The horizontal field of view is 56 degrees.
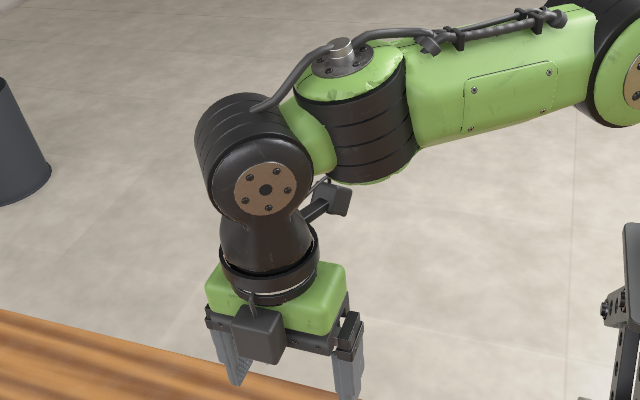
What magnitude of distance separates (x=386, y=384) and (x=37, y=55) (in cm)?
336.3

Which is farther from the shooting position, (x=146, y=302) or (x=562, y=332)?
(x=146, y=302)

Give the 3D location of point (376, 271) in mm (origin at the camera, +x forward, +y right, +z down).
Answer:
(2084, 195, 247)

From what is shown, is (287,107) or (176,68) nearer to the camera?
(287,107)

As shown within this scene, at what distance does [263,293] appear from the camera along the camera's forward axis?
404 millimetres

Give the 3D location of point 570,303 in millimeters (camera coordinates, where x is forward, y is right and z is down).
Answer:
(1895, 787, 325)

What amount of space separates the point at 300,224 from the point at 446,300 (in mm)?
1644

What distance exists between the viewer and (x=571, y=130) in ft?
8.80

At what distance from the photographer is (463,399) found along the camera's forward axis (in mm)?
1658

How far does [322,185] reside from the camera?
1.575 feet

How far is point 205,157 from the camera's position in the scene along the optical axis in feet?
1.15

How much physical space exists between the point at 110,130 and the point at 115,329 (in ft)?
4.54

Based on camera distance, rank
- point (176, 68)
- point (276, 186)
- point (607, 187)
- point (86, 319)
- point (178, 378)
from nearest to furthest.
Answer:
point (276, 186), point (178, 378), point (86, 319), point (607, 187), point (176, 68)

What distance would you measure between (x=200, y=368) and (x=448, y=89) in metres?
0.66

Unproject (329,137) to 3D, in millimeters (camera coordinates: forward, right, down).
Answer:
(356, 6, -37)

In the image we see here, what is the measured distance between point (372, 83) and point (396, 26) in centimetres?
365.2

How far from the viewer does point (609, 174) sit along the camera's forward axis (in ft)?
7.89

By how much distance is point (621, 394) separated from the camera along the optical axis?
3.032ft

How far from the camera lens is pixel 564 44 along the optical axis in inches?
14.65

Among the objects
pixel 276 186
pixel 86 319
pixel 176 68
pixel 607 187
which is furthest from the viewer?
pixel 176 68

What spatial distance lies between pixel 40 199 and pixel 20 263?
16.43 inches

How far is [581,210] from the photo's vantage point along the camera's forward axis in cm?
224.5

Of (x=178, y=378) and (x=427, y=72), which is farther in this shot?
(x=178, y=378)
